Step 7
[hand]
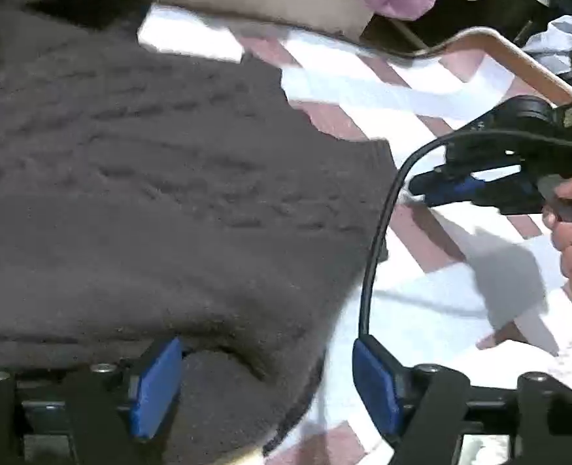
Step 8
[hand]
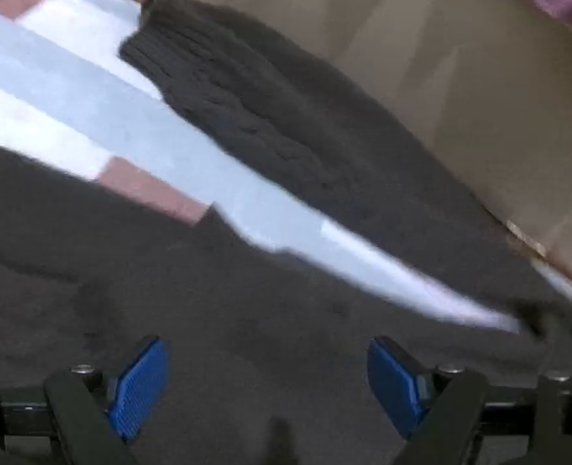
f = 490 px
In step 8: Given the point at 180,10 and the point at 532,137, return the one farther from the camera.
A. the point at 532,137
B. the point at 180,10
A.
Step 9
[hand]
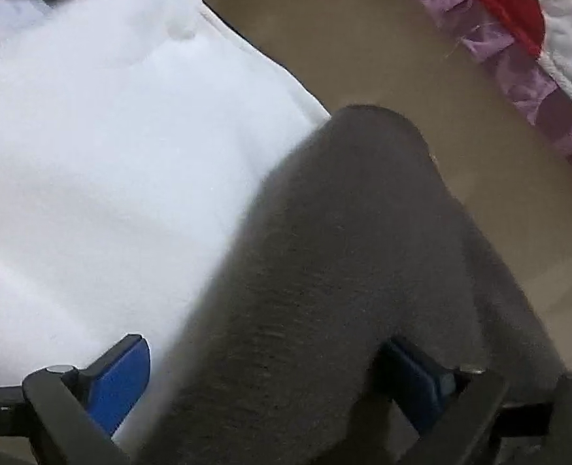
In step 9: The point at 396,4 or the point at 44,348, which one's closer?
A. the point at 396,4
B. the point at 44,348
B.
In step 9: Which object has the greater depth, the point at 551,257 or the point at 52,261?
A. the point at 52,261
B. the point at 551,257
B.
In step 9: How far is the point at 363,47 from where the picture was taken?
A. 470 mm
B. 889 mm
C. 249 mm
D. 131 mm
A.
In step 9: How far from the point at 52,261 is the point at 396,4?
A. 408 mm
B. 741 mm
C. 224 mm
A.
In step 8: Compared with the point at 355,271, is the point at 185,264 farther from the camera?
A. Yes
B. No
B.
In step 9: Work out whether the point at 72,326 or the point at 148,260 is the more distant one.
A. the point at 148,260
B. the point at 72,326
A.
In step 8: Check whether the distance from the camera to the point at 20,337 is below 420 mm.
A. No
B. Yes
B.
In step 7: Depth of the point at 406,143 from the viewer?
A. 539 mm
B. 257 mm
A.
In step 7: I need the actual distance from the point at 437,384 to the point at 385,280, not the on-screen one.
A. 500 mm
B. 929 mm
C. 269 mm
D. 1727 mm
C.
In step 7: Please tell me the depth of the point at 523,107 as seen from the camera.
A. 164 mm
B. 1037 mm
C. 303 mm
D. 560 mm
C.
